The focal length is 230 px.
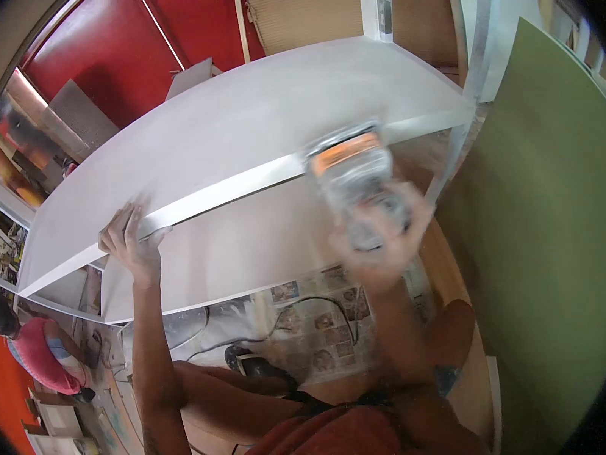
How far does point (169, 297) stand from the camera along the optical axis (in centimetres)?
79.5

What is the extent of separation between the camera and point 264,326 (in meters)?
0.783

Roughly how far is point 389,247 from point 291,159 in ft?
0.489

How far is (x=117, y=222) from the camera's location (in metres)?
0.261

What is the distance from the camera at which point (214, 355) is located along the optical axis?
739 millimetres

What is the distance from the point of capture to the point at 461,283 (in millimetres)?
714

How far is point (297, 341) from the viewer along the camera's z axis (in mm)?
755

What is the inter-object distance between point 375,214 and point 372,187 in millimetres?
46

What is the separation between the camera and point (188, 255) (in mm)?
830

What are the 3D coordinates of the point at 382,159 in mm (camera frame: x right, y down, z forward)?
(85, -71, 229)

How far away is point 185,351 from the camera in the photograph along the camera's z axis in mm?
772

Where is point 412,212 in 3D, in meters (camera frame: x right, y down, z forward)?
(0.111, -0.014, 0.215)

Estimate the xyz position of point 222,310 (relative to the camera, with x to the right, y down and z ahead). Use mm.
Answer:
(-306, 325, 823)

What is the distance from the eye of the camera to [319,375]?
68.5 centimetres
